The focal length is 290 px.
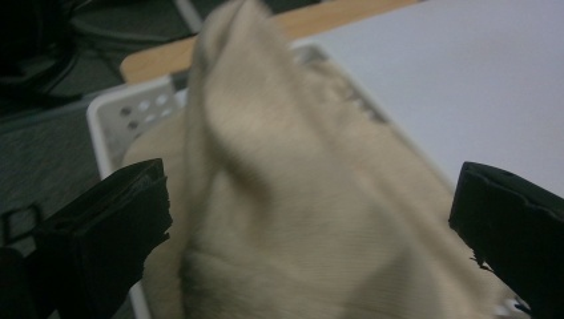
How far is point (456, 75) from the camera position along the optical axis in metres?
0.381

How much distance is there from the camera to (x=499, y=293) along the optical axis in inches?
8.44

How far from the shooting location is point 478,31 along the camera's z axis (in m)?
0.440

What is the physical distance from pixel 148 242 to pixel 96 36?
181.1 centimetres

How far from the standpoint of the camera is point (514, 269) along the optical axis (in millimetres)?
69

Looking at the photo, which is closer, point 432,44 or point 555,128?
point 555,128

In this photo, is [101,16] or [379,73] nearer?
[379,73]

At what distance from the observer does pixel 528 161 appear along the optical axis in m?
0.309

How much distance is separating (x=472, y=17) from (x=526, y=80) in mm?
145

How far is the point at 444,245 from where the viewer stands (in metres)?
0.227

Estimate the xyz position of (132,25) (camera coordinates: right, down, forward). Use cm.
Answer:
(-79.4, -71.1, 152.0)

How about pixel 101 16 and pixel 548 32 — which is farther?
pixel 101 16

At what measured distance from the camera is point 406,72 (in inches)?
14.83

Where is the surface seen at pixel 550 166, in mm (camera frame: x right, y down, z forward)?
(287, 7, 308)

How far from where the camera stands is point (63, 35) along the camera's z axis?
1.352 meters

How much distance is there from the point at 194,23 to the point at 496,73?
1.415 metres

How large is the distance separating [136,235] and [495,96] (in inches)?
17.10

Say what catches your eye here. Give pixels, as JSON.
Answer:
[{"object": "cloth", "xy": [299, 200]}]
